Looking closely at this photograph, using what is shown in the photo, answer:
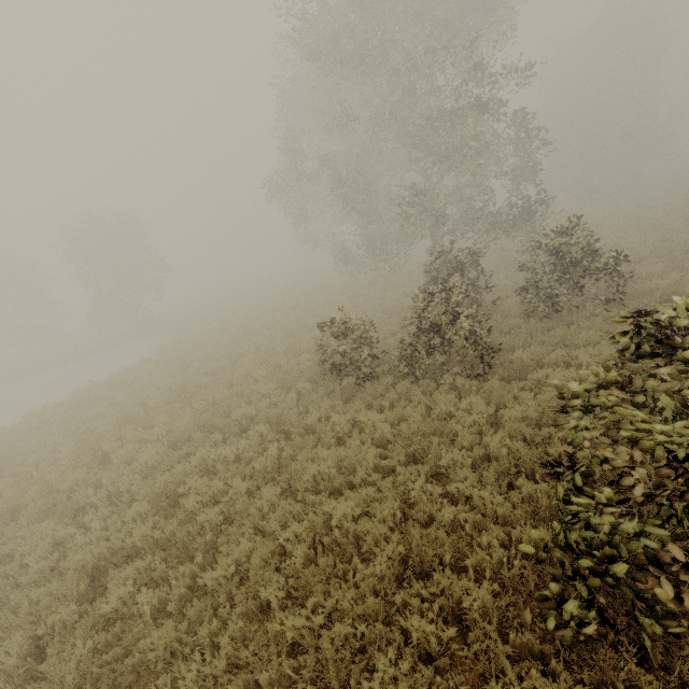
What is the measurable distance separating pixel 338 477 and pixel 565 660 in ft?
13.5

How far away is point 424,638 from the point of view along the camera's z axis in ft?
12.6

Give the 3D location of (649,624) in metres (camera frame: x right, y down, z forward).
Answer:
(2.86, 2.63, 3.23)

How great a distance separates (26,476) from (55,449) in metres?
1.66

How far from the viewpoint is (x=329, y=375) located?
11.1m

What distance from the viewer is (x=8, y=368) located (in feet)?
107

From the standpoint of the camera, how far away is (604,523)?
2.91 m

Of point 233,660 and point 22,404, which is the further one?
point 22,404

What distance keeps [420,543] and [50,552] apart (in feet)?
24.5

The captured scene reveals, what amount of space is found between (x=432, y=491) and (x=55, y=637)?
614 centimetres

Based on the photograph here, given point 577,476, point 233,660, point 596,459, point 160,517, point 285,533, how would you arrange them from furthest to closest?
1. point 160,517
2. point 285,533
3. point 233,660
4. point 596,459
5. point 577,476

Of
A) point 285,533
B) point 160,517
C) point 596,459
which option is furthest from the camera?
point 160,517

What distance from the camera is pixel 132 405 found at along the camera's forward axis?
13.4 meters

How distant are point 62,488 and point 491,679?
1007cm

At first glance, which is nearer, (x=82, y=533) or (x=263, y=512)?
(x=263, y=512)

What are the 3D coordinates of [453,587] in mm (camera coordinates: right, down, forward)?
(1360, 3022, 4289)

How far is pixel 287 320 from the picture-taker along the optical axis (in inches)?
846

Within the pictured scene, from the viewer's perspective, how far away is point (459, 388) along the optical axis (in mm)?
9062

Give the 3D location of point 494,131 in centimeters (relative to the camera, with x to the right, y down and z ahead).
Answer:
(832, -1178, 1909)

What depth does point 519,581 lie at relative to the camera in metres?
4.29

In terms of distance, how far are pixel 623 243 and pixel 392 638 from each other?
20.3 meters

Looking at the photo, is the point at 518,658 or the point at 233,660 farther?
the point at 233,660
